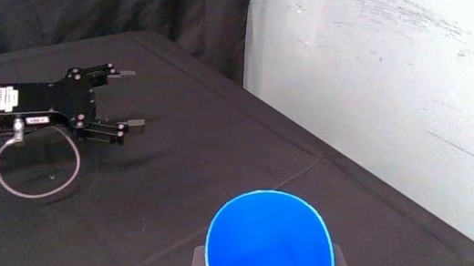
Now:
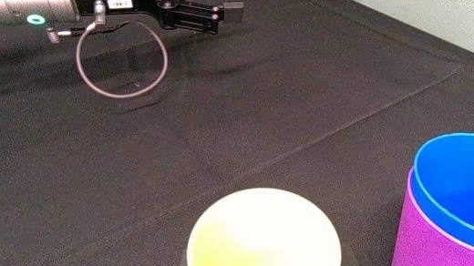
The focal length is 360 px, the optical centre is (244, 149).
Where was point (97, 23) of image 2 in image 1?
[15, 140]
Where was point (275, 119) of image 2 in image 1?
[172, 210]
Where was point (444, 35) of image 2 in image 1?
[326, 110]
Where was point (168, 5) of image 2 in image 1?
[80, 124]
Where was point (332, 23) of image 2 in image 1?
[227, 113]
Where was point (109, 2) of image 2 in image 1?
[28, 119]
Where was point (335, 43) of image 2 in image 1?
[227, 134]
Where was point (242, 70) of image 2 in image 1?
[148, 161]
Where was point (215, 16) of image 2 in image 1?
[120, 133]
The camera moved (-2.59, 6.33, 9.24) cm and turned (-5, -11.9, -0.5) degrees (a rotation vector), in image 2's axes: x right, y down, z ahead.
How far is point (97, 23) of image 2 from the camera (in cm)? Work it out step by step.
In image 1: (15, 140)
Lens distortion: small
Corrected for the turn = (15, 140) rotated by (5, 11.9, 0.5) degrees = (108, 109)
Parallax in y = 109 - 23 = 86 px
Pixels from centre = 109 - 149 = -40 px
Depth = (focal length * move down - pixels from centre * move ahead) / parallax = (360 * 6.33 - (-40) * 9.24) / 86 = (2278.8 - (-369.6)) / 86 = 2648.4 / 86 = 30.8 cm
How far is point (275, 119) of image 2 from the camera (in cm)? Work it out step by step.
In image 1: (172, 210)
Lens distortion: small
Corrected for the turn = (172, 210) rotated by (5, 11.9, 0.5) degrees = (248, 177)
Parallax in y = 177 - 119 = 58 px
Pixels from centre = 177 - 149 = 28 px
Depth = (focal length * move down - pixels from centre * move ahead) / parallax = (360 * 6.33 - 28 * 9.24) / 58 = (2278.8 - 258.72) / 58 = 2020.08 / 58 = 34.8 cm
